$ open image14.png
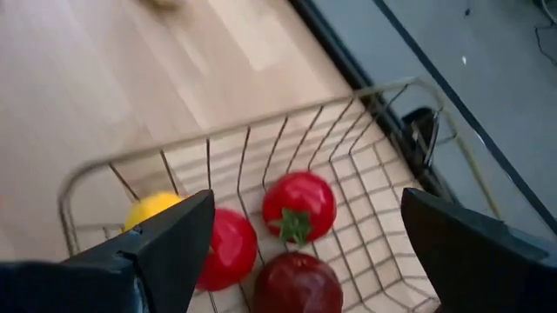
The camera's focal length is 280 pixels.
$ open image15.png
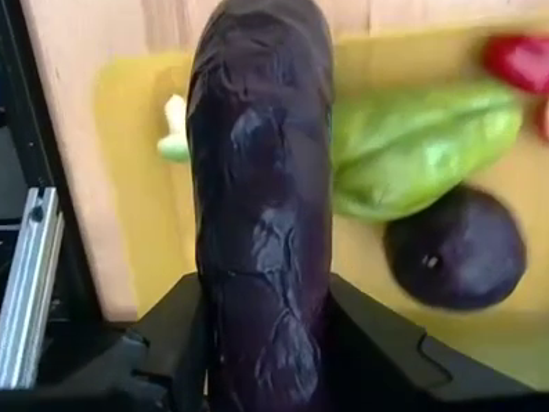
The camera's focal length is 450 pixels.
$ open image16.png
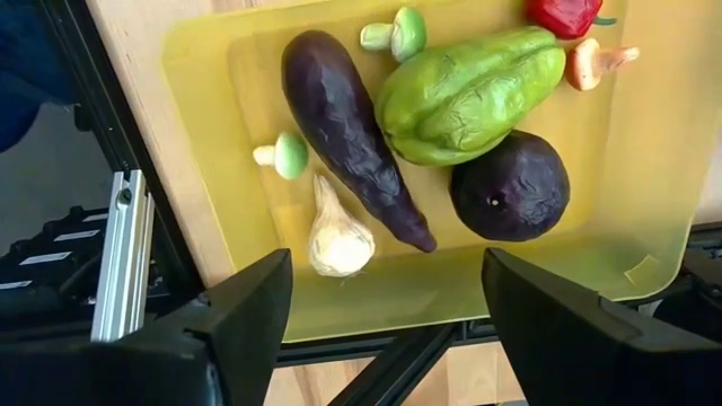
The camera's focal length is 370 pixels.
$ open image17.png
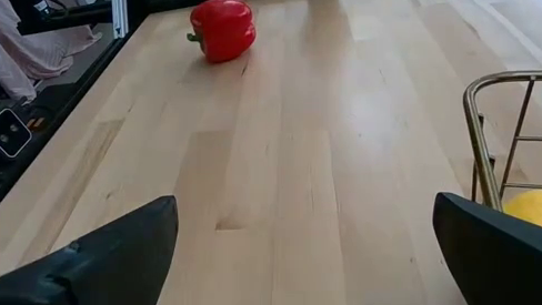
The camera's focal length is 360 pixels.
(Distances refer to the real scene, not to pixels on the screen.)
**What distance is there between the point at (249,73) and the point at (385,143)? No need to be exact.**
Estimated: 22 centimeters.

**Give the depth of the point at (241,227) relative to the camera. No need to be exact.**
Roughly 28 centimeters.

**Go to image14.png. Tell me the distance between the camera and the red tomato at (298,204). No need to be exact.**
I'd say 25 centimeters.

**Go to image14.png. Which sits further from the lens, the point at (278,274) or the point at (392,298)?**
It would be the point at (392,298).

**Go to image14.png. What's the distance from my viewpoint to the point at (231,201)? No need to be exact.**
Close to 30 centimeters.

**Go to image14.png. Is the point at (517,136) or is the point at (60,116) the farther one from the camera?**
Looks like the point at (517,136).

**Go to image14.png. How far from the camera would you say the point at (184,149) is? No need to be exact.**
The point at (184,149) sits about 30 centimeters away.

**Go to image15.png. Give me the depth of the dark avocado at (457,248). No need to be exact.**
About 24 centimeters from the camera.

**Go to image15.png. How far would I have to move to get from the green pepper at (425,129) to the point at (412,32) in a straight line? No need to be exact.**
6 centimeters or so.

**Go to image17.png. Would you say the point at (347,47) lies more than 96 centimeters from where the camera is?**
No.

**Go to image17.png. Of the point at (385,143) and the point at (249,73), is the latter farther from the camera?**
Yes.

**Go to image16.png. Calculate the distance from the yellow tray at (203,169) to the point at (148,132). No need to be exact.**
Approximately 6 centimeters.

